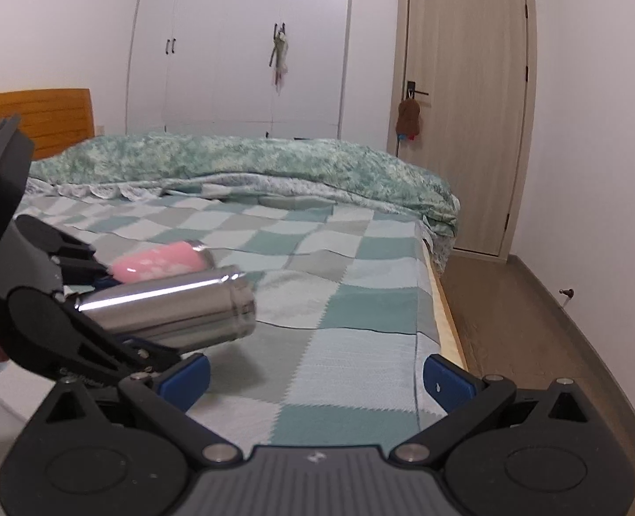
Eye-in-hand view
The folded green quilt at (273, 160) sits 0.88 m from the camera.
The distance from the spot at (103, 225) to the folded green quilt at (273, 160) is 0.48 m.
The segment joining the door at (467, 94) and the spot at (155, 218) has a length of 1.89 m.
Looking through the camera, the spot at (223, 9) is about 1.74 m away.
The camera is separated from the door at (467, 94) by 1.69 m.
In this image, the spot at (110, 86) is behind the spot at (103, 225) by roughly 1.26 m.
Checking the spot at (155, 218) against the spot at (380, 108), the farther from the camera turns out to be the spot at (380, 108).
